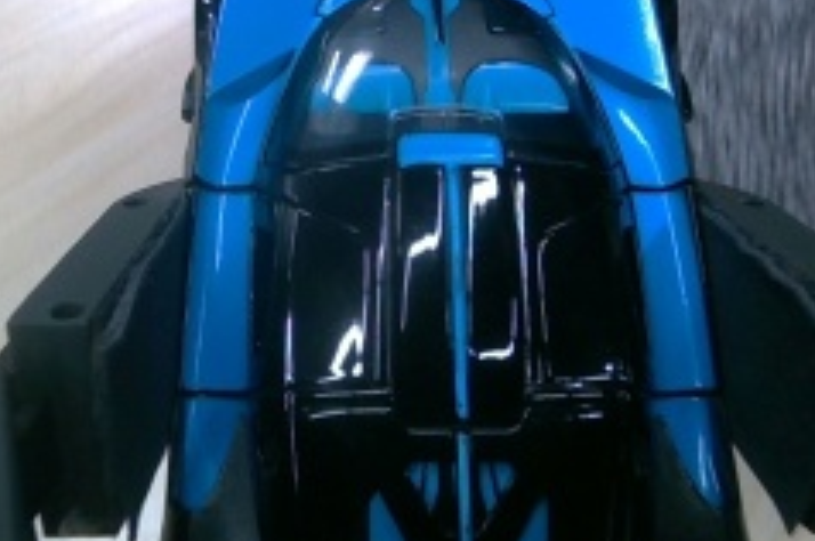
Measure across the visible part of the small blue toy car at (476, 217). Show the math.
Real size ≈ 5.5 cm
Endpoints: (193, 217), (693, 217)
Size in pixels = 693 − 193 = 500 px
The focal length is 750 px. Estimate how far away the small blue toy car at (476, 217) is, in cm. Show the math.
Distance = focal length × real size ÷ size in pixels = 750 × 5.5 ÷ 500 = 8.2 cm
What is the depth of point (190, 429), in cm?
7.7
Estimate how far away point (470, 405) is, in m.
0.075
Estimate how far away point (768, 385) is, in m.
0.073
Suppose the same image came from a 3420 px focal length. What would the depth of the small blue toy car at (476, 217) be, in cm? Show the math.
Distance = focal length × real size ÷ size in pixels = 3420 × 5.5 ÷ 500 = 37.6 cm
